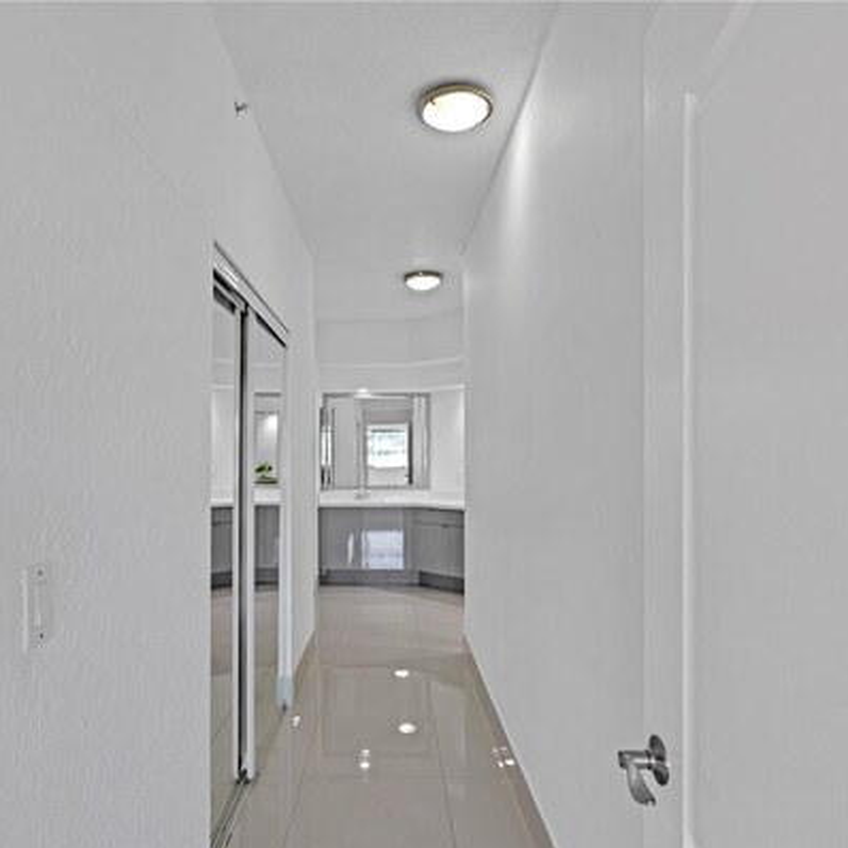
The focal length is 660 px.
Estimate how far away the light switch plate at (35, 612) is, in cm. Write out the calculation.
Edges: (38, 562), (37, 646)
True size ≈ 13.5 cm
Apparent size = √((38 - 37)² + (646 - 562)²) = 84 px
Depth = focal length × true size / apparent size = 660 × 13.5 / 84 = 106.1 cm
